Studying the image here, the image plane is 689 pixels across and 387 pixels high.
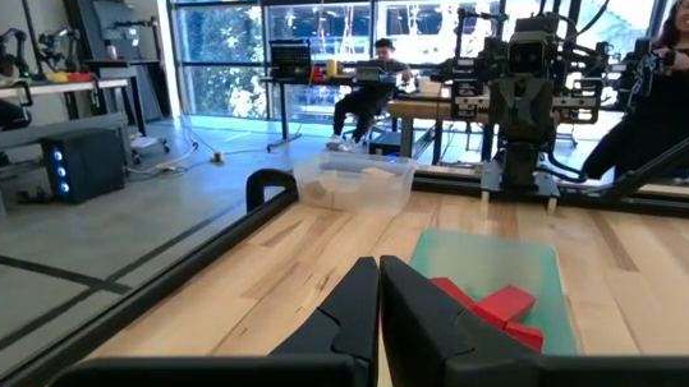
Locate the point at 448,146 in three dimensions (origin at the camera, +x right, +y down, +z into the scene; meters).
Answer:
(0.878, -0.401, 3.546)

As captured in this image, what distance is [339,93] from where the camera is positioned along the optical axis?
491.3cm

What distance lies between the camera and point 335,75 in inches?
179.05

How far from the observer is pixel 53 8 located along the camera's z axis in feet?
13.527

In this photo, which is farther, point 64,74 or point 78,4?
point 78,4

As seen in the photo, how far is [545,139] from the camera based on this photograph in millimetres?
677

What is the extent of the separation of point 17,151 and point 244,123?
2510mm

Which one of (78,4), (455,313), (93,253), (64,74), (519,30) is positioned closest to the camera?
(455,313)

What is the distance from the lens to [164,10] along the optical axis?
16.560 ft

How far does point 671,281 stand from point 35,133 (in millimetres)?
3720

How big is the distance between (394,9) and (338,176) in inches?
170.13

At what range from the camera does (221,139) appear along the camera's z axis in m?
5.095

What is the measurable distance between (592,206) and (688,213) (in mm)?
133

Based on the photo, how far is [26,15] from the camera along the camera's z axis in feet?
11.160

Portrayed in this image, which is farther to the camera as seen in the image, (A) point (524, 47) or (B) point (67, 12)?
(B) point (67, 12)

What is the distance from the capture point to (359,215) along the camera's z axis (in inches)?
25.90

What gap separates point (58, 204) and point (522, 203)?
11.544ft

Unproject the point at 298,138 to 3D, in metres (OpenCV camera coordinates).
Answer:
(-0.563, -0.667, 5.061)

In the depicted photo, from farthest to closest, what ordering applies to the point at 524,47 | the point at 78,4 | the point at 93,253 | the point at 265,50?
the point at 265,50 → the point at 78,4 → the point at 93,253 → the point at 524,47

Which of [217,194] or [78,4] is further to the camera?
[78,4]

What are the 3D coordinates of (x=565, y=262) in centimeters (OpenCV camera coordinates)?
(27.4, 8.6, 51.2)

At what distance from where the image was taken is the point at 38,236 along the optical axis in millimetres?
2600

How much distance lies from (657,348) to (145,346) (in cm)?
45.1
